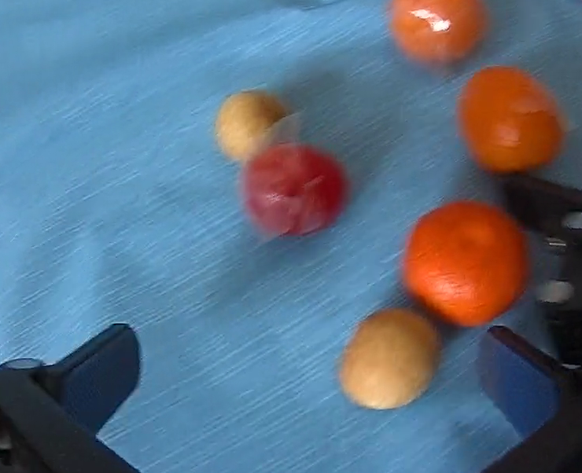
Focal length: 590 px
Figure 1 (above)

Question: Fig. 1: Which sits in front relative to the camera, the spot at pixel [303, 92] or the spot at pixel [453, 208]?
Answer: spot at pixel [453, 208]

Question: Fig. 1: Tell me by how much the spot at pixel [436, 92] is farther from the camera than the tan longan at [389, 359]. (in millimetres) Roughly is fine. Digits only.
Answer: 60

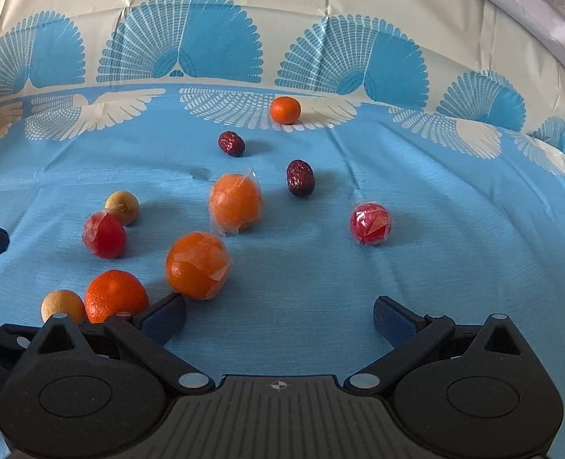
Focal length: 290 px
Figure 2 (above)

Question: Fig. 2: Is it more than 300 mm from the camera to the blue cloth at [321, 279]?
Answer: nope

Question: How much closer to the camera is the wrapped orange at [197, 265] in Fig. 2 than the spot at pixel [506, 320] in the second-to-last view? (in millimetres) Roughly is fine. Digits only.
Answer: 23

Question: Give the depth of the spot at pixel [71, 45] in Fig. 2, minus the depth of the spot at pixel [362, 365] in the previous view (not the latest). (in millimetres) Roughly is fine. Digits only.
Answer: 166

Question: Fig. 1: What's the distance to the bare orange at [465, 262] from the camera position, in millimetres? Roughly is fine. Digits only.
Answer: 152

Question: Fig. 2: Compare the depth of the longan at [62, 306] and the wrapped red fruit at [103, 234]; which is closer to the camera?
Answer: longan

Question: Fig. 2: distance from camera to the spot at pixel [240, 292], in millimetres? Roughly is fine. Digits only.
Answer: 162

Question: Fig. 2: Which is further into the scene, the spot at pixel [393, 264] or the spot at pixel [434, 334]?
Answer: spot at pixel [393, 264]

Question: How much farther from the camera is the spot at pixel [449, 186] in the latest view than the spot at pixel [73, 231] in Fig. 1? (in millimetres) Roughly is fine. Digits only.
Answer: 71

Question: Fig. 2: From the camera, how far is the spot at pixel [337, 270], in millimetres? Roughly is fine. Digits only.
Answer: 181

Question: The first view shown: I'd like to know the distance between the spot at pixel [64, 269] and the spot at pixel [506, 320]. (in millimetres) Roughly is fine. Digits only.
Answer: 142

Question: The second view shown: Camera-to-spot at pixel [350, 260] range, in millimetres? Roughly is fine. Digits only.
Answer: 188

